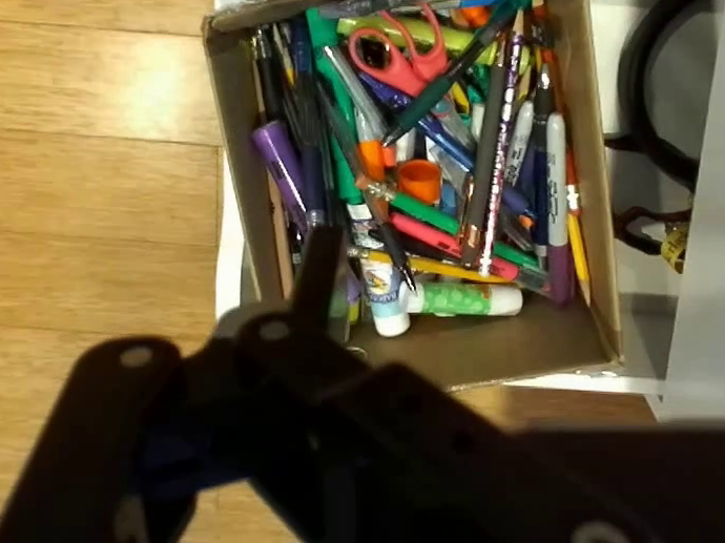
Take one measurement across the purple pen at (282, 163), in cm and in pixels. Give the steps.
True size ~ 5.6 cm
Endpoints: (264, 125), (306, 210)
Apparent size = sqrt((306 - 264)**2 + (210 - 125)**2) = 95 px
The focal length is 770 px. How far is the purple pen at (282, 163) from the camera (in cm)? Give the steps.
Depth = focal length * true size / apparent size = 770 * 5.6 / 95 = 45.4 cm
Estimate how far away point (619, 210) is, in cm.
64.9
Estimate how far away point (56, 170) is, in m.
1.038
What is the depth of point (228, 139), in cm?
41.8
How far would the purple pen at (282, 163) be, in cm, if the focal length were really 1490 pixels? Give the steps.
Depth = focal length * true size / apparent size = 1490 * 5.6 / 95 = 87.8 cm
